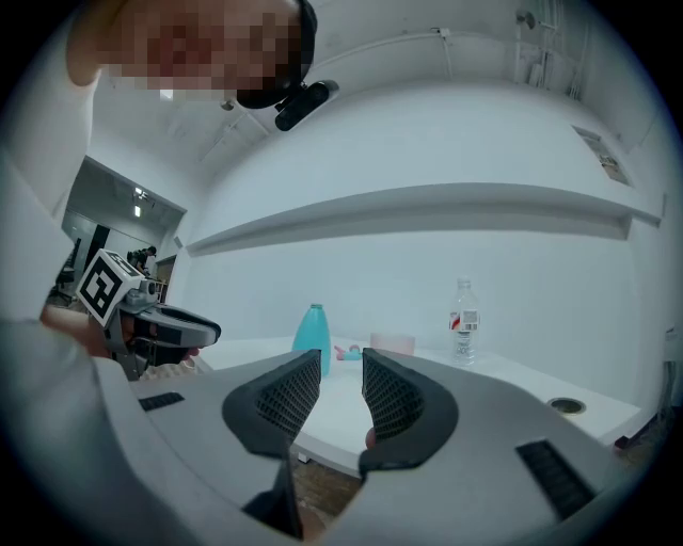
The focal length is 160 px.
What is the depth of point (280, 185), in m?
1.191
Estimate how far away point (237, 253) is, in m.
1.490
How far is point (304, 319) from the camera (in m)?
0.317
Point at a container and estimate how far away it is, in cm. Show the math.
Pixel: (311, 332)
Opposite edges: (294, 338), (330, 340)
Size in pixels = √((330 − 294)² + (340 − 338)²) = 36 px
Actual size ≈ 7.2 cm
Depth = focal length × actual size / size in pixels = 160 × 7.2 / 36 = 32.0 cm
